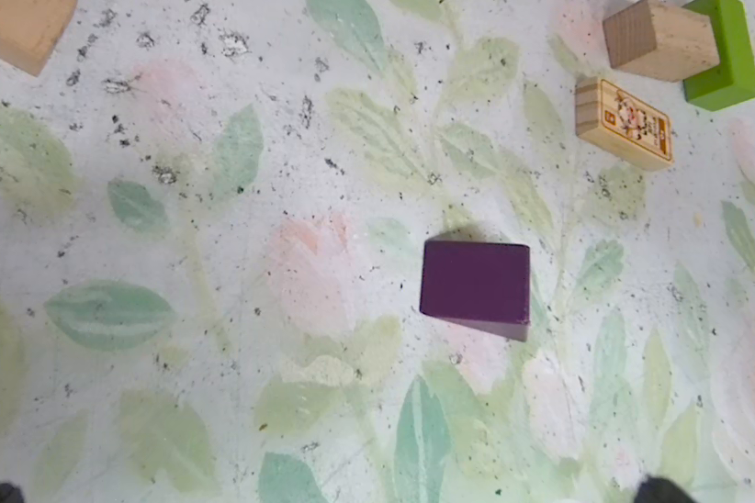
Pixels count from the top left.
[request] Would you mind estimating how wide the purple block at (475,274) is, in inches? Tell me briefly.
[reply] About 1.6 in.
[request] which is deeper the purple block at (475,274) or the green block at (719,87)
Tell me briefly.
[reply] The green block, by depth.
[request] How far is the green block at (719,87) away from the purple block at (475,274), in inches? Tell me briefly.
[reply] About 9.0 in.
